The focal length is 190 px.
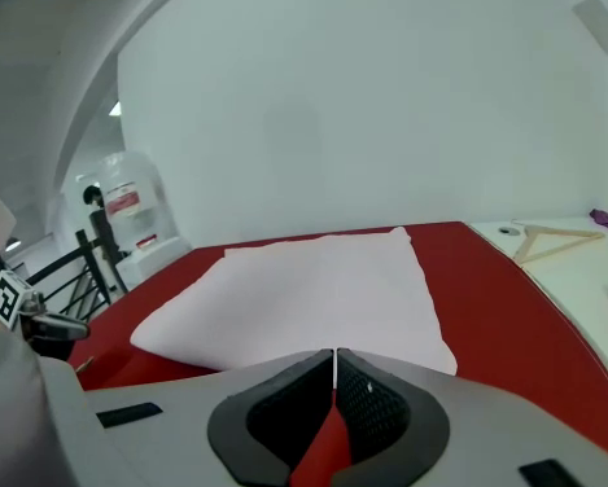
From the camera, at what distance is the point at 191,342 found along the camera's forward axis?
11.50 inches

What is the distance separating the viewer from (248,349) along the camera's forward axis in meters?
0.254

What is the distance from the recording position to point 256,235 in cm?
82.0

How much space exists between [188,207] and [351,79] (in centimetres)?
86.4

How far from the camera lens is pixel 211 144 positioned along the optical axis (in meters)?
0.737

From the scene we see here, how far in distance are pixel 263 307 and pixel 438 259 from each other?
36.3cm

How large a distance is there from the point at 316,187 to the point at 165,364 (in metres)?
0.618

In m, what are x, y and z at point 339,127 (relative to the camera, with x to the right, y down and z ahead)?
(0.101, -0.366, 0.565)

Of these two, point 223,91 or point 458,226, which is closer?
point 458,226

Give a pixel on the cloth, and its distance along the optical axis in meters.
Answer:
(313,289), 0.351 meters

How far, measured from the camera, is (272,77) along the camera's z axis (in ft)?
1.859

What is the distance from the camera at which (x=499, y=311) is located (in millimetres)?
185

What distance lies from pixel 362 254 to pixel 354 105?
1.513 feet

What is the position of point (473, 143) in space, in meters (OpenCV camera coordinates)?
(0.497, -0.317, 0.429)

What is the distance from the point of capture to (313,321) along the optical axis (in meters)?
0.271

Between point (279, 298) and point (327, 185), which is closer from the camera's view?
point (279, 298)

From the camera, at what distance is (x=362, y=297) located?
292mm

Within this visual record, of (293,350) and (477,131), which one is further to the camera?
(477,131)
